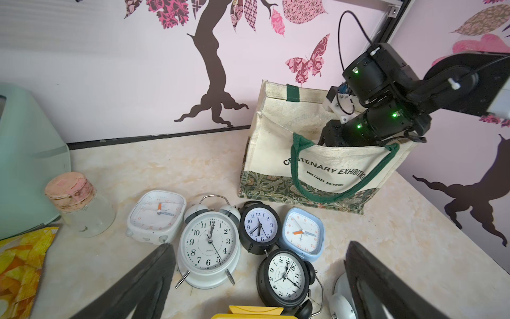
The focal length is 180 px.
If this photo were flipped left to right, would the white twin-bell clock located at (209, 246) appear to the right or left of the green handle located at (295, 164)?
1: left 2: right
Answer:
2
Would moving the white twin-bell clock located at (209, 246) a bit to the right, as the camera sees it, bring it sideways closer to the green handle located at (295, 164)?
1: yes 2: no
Answer:
1
